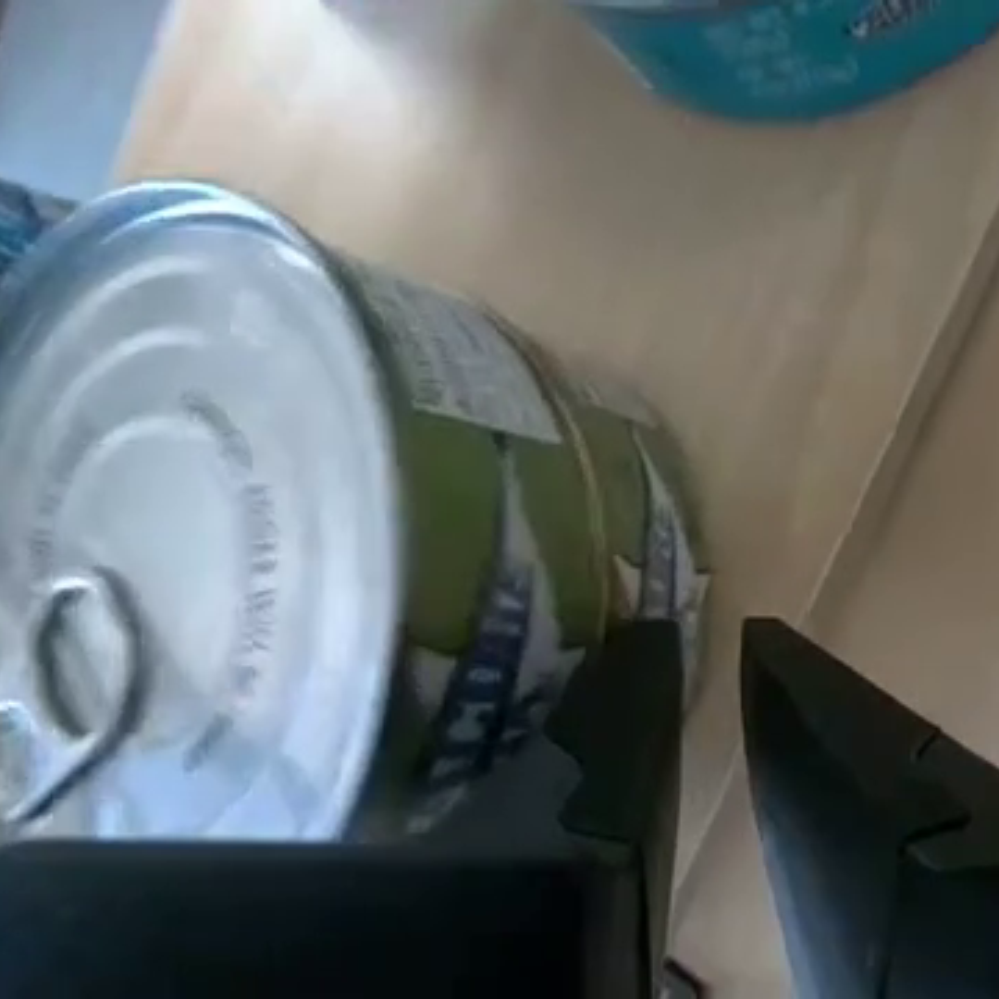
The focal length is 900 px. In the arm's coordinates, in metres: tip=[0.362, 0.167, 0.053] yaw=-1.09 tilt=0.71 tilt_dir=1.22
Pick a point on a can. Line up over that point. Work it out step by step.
Can: at (781, 59)
Spot straight below the gripper: (719, 664)
Error right in the picture ≈ 0.011 m
Error up in the picture ≈ 0.077 m
Picture right, in the arm's axes = (cos(yaw), sin(yaw)) = (cos(-1.09), sin(-1.09)) = (0.462, -0.887)
Picture up, in the arm's axes = (-sin(yaw), cos(yaw)) = (0.887, 0.462)
Move = error right * picture right + error up * picture up = 0.011 * (0.462, -0.887) + 0.077 * (0.887, 0.462) = (0.073, 0.026) m
Target = tip + move = (0.362, 0.167) + (0.073, 0.026) = (0.435, 0.193) m
Distance to move = sqrt(0.073^2 + 0.026^2) = 0.077 m
Lined up to begin with (within 0.02 m)? 0.077 >= 0.02, so no
